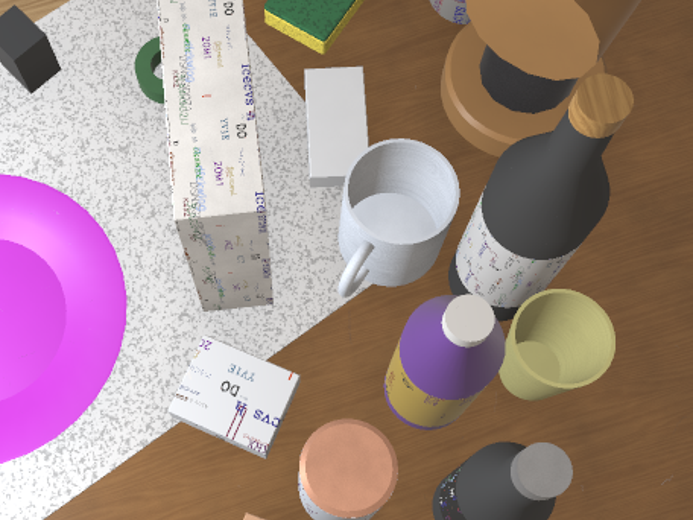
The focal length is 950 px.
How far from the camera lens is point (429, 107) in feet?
2.839

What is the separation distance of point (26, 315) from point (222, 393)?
0.184 m

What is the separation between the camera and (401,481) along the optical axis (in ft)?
2.468

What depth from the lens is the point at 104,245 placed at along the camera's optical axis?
78.3 cm

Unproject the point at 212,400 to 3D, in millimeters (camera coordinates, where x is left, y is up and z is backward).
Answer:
(105, -110, -736)

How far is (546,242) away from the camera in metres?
0.629

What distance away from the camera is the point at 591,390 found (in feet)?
2.576

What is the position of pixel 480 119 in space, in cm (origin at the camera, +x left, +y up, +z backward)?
(-11.3, 11.8, -82.4)

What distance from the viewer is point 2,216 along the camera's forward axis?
798mm

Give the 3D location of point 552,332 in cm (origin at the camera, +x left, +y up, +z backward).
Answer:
(-16.1, -5.7, -76.8)

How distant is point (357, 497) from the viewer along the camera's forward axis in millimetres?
627

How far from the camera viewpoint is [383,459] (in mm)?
636

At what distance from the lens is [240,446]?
2.430 feet
